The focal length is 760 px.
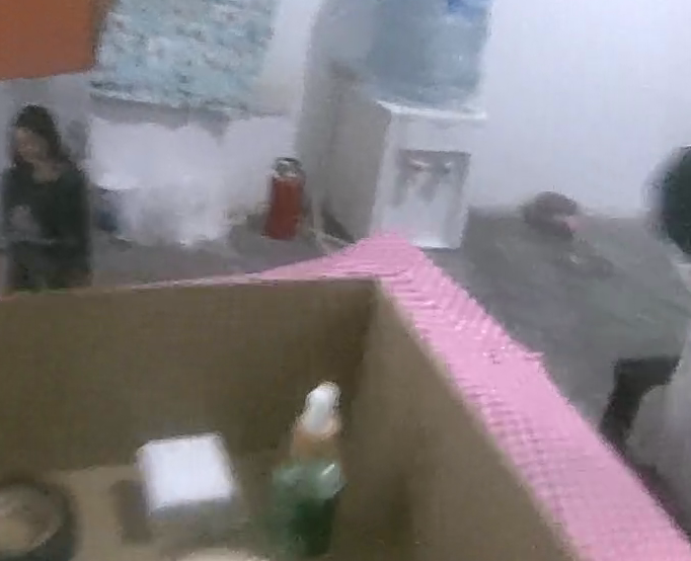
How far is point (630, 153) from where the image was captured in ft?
7.03

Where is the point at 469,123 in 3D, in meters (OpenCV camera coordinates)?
(0.277, -0.356, 1.664)

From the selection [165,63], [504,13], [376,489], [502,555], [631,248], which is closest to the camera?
[502,555]

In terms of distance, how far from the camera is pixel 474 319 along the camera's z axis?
0.59 metres

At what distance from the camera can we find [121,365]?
1.209ft

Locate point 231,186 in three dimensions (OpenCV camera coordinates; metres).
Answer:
(-0.263, -0.224, 1.774)

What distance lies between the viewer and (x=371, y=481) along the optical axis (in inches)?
15.46

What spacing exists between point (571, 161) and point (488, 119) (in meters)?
0.31

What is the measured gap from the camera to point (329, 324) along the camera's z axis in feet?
1.31

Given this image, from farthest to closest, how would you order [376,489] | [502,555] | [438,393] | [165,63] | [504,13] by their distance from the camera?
1. [504,13]
2. [165,63]
3. [376,489]
4. [438,393]
5. [502,555]

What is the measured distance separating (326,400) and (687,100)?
7.143ft

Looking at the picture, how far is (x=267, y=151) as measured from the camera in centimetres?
177.4

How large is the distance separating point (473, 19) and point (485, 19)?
0.03 metres

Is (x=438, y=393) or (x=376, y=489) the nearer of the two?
(x=438, y=393)

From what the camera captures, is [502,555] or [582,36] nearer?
[502,555]

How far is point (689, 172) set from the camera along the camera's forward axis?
131 millimetres

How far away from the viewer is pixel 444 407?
320 millimetres

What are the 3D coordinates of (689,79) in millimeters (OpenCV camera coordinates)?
(1035, -641, 2085)

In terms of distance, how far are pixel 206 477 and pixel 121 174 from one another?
1410 millimetres

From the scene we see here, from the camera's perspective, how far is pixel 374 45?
167.3 centimetres

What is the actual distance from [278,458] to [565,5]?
176.1 centimetres

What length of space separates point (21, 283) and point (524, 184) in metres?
1.43

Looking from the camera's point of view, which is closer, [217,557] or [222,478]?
[217,557]
